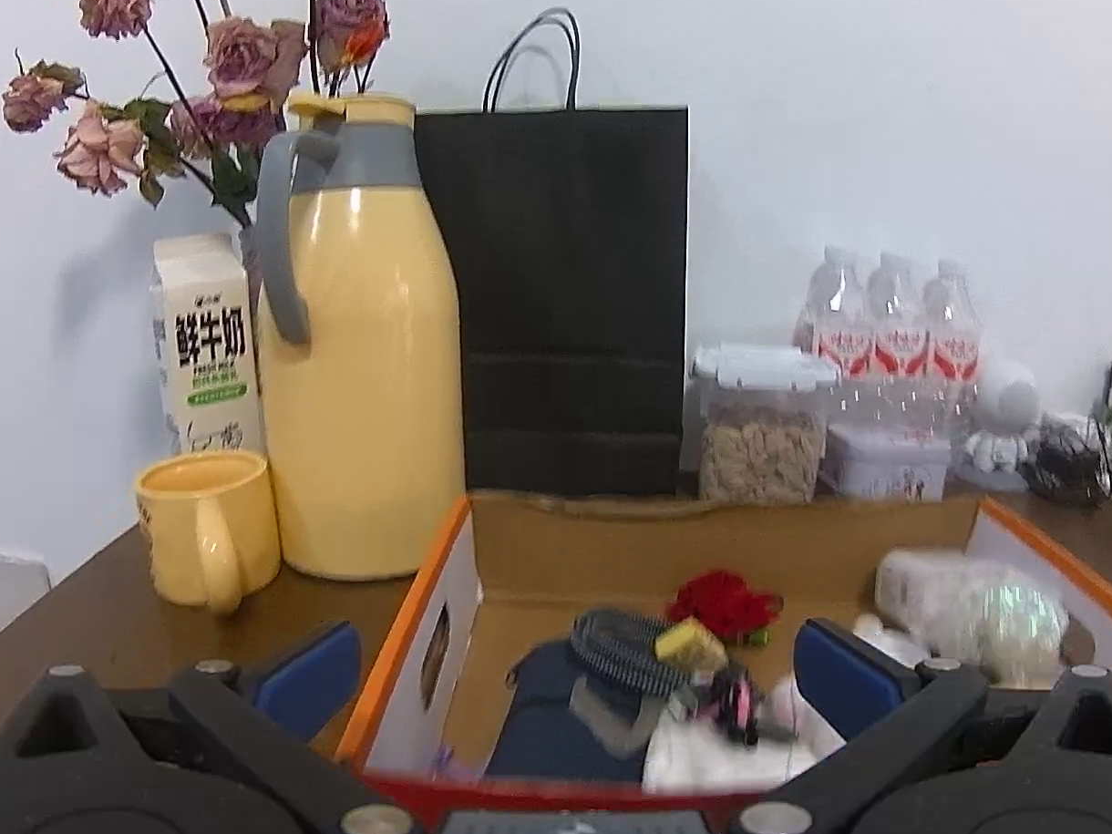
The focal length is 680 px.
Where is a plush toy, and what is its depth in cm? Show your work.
Location: (717, 598)
Endpoints: (680, 588), (769, 623)
Span in the image = √((769 − 680)² + (623 − 588)²) = 96 px
True span ≈ 5.2 cm
Depth = focal length × true span ÷ span in the image = 680 × 5.2 ÷ 96 = 36.8 cm
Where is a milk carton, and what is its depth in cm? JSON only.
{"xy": [200, 290], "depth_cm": 45.1}
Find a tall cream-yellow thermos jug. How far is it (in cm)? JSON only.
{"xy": [357, 306], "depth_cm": 38.2}
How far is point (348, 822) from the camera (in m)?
0.059
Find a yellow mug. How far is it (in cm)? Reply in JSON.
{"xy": [206, 508], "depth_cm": 35.2}
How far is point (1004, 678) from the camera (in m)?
0.241
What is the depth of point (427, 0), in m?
0.539
